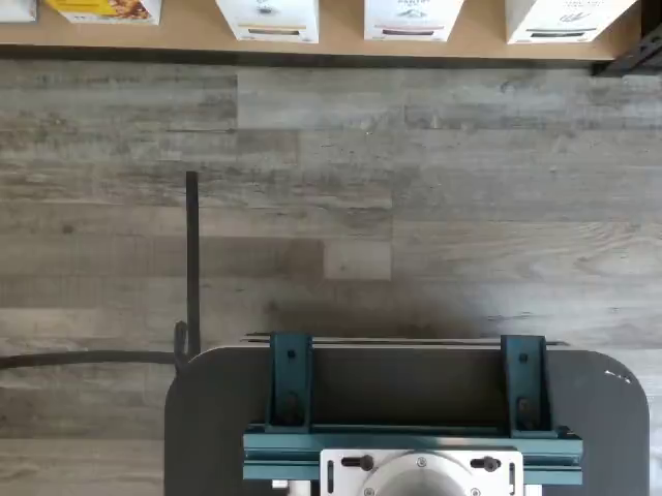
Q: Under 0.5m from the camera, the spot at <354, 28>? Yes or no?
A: No
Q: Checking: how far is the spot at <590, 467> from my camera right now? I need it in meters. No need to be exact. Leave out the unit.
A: 0.65
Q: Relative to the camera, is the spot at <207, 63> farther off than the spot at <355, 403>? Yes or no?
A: Yes
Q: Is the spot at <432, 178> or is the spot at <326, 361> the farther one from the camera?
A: spot at <432, 178>
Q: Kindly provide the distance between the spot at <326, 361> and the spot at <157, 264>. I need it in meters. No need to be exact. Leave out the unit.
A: 0.45
